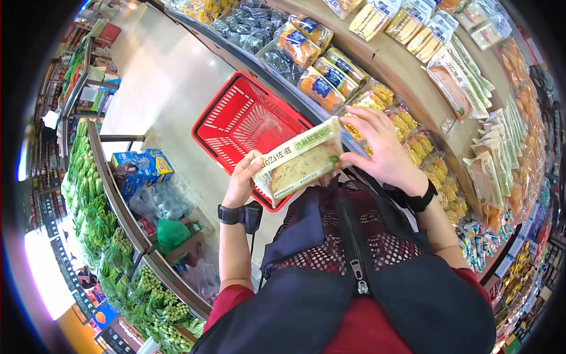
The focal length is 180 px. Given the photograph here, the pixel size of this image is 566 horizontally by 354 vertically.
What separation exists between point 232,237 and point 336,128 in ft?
1.002

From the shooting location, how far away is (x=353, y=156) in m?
0.273

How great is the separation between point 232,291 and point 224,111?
2.251 feet

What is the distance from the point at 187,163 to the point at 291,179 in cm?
160.2

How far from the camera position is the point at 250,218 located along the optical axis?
0.355 metres

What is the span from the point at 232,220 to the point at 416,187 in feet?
1.140

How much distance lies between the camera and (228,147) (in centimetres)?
75.9

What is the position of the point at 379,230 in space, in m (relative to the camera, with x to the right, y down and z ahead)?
(0.110, 0.062, 0.220)

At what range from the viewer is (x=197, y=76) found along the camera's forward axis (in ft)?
4.323

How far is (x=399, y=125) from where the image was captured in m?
0.454

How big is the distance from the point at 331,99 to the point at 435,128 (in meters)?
0.292

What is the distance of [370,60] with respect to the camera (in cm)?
36.5

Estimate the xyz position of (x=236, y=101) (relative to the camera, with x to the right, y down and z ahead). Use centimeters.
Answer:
(-27.0, -36.3, 70.7)

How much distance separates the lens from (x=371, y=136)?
0.243m

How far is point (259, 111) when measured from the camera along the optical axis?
0.839 meters

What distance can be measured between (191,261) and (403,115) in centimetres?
172.6

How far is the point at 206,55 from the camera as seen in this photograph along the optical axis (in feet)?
4.110

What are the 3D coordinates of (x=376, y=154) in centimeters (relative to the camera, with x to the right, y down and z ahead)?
(11.7, -4.5, 25.0)
